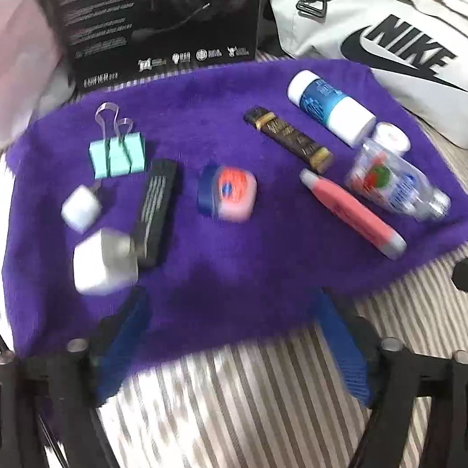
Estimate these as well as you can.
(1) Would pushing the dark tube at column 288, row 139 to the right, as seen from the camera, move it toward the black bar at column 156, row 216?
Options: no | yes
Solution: no
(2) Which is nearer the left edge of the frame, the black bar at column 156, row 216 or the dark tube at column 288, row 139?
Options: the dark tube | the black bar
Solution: the black bar
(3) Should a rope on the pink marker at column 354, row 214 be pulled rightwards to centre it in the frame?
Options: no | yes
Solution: no
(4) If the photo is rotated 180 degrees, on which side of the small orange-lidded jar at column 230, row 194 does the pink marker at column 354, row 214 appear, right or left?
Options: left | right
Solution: left
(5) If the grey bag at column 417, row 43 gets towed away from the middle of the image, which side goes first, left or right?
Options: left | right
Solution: right
